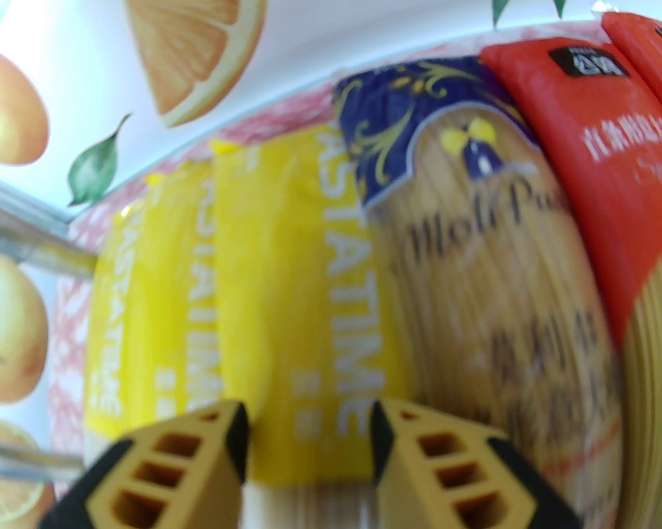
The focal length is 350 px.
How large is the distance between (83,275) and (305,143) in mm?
197

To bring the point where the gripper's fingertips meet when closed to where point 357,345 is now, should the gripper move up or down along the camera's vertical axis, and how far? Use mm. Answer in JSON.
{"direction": "up", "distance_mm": 21}

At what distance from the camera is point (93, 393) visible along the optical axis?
0.157 m

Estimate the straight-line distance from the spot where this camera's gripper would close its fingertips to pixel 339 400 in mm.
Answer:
9

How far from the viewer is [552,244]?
0.076 meters

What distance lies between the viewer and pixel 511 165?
8.9cm

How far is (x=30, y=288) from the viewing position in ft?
1.584

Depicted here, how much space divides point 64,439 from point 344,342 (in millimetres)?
512

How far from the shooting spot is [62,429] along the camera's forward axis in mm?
350

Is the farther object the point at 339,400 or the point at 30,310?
the point at 30,310

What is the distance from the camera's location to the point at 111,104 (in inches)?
12.94

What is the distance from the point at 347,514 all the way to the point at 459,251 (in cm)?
8.6

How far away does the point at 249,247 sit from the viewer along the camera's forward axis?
128mm

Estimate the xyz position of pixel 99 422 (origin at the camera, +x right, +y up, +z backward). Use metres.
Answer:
(-0.121, -0.099, -0.149)

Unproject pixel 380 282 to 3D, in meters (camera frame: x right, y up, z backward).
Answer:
(0.022, -0.010, -0.106)

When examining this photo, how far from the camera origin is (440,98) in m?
0.107

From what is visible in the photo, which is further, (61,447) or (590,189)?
(61,447)

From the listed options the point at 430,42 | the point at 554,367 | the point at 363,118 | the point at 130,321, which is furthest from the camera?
the point at 430,42

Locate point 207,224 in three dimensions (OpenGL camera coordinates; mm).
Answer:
(-46, 12, -151)

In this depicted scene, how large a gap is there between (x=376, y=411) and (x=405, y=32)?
0.302 meters

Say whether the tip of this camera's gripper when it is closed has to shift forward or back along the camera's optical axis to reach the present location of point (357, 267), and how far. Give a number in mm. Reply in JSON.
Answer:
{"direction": "forward", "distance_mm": 20}

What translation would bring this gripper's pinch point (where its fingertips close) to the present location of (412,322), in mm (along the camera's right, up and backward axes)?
(26, 29, -2)

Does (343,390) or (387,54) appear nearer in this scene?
(343,390)

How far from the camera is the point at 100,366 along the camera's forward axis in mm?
163

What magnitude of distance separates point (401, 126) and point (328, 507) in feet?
0.416

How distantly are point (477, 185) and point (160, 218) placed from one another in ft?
0.480

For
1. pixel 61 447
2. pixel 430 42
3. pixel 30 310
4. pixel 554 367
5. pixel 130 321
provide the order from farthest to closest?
pixel 30 310, pixel 61 447, pixel 430 42, pixel 130 321, pixel 554 367
